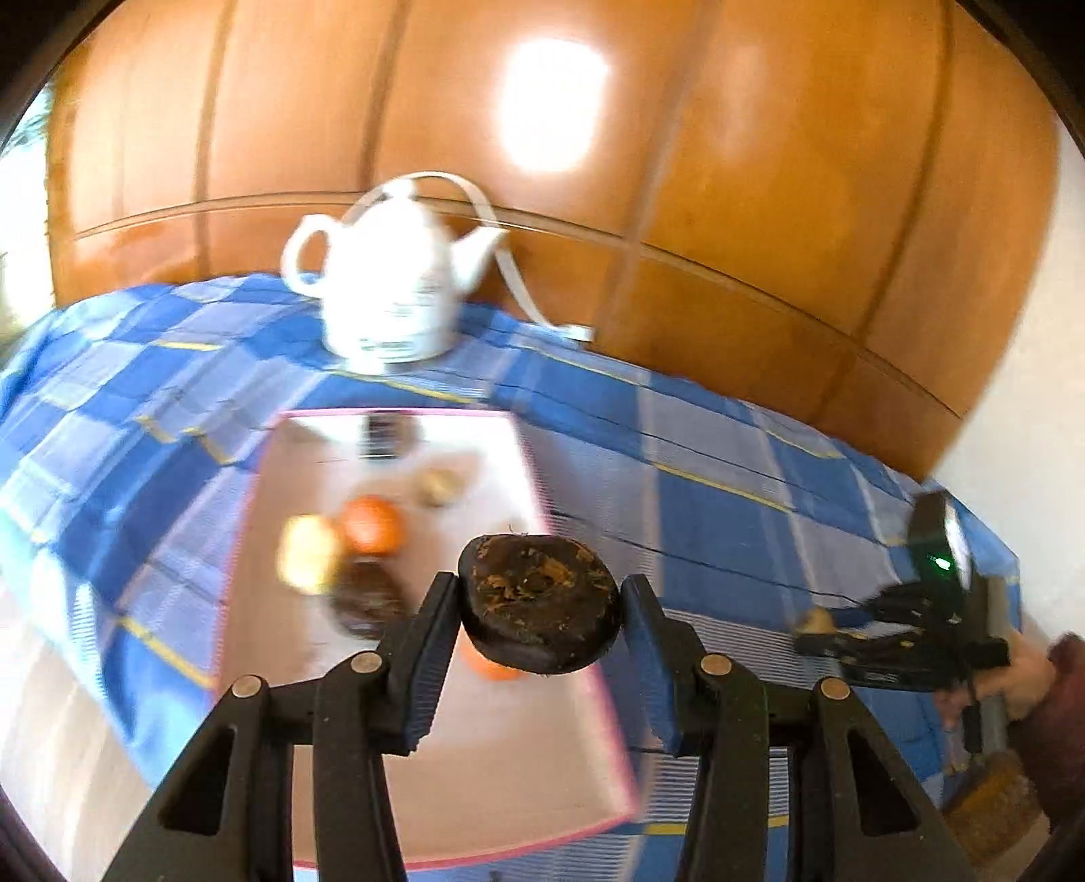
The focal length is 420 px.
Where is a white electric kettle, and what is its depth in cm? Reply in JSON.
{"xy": [393, 283], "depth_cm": 34.8}
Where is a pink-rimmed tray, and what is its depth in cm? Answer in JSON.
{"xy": [521, 767], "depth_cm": 16.9}
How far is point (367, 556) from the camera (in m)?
0.226
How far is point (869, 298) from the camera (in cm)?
43.5
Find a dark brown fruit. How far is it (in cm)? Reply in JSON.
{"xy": [540, 598], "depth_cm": 10.5}
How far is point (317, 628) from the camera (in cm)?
19.7
